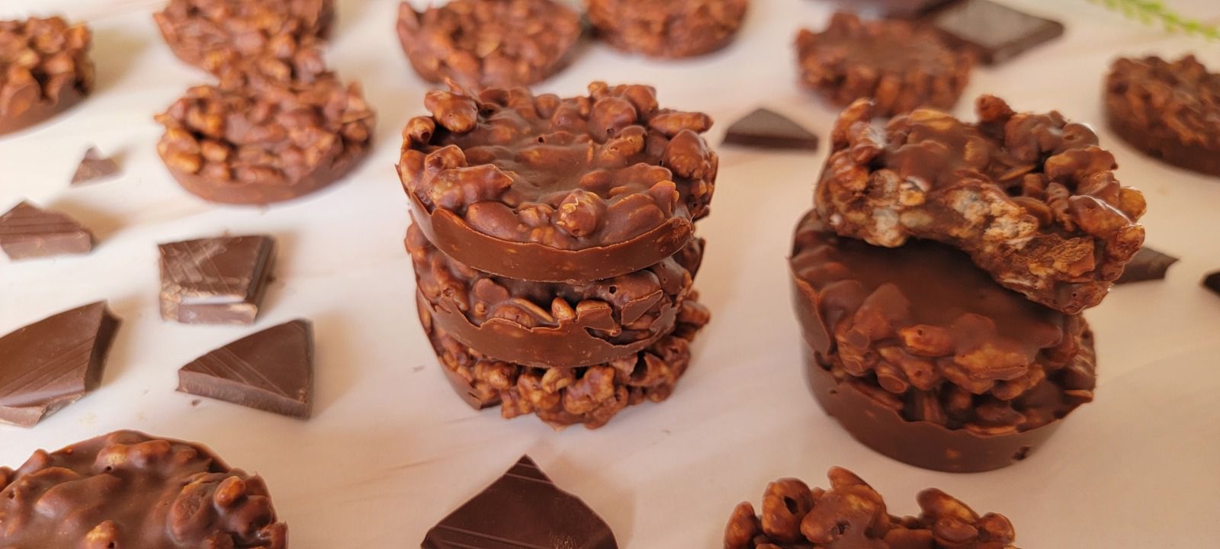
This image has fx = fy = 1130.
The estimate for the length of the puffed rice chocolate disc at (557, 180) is 58 millimeters.
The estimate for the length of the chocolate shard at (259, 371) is 30 millimeters.
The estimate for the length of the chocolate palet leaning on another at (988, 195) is 62 millimeters.
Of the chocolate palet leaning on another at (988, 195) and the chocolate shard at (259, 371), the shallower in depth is the chocolate palet leaning on another.
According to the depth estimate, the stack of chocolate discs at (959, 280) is 222 millimeters from the camera.
